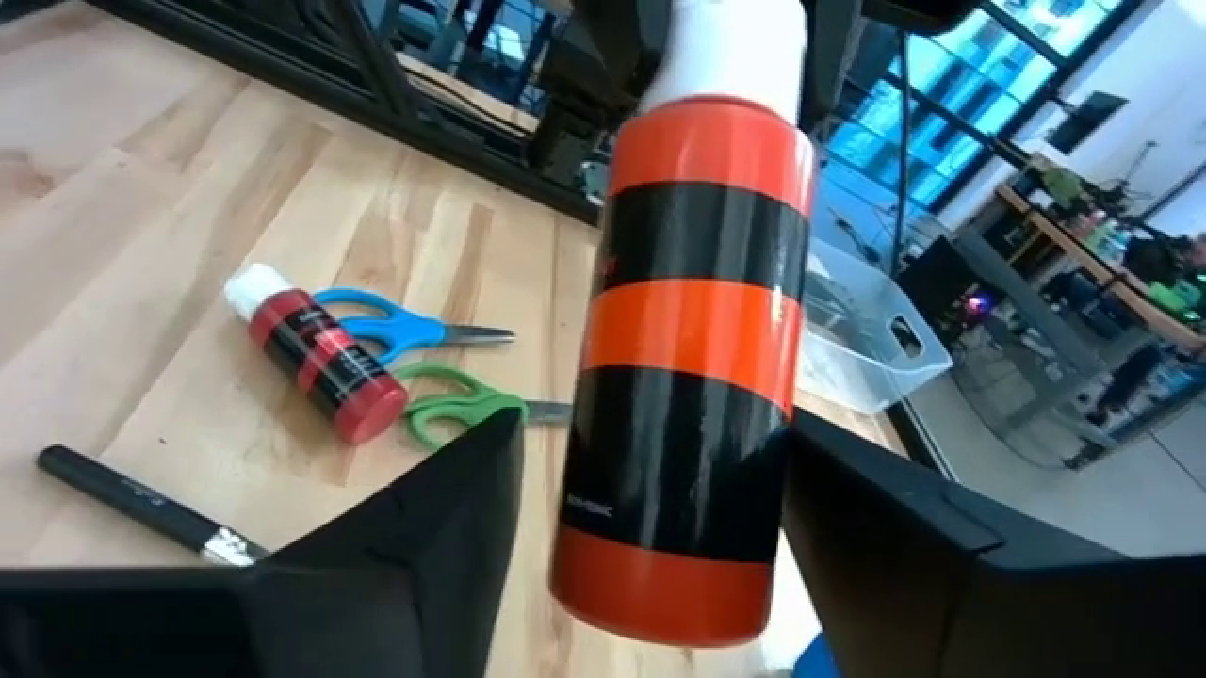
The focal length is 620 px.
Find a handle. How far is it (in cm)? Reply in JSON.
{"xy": [72, 468], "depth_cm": 21.5}
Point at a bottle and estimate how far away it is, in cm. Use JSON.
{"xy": [345, 383], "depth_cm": 27.1}
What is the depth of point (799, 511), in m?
0.092
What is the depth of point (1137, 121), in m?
3.414
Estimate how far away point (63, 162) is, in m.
0.318
